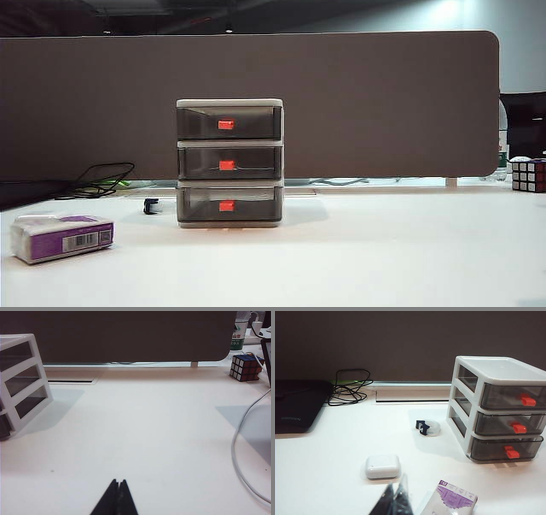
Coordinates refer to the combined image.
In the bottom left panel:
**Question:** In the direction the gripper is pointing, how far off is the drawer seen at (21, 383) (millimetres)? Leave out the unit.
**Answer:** 308

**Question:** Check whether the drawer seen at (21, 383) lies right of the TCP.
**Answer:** No

